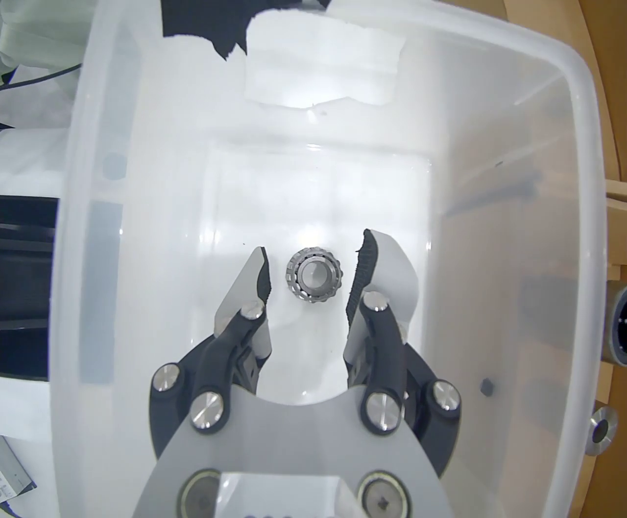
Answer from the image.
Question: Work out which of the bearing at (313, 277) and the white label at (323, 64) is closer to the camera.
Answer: The white label.

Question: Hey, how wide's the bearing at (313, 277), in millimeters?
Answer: 37 mm.

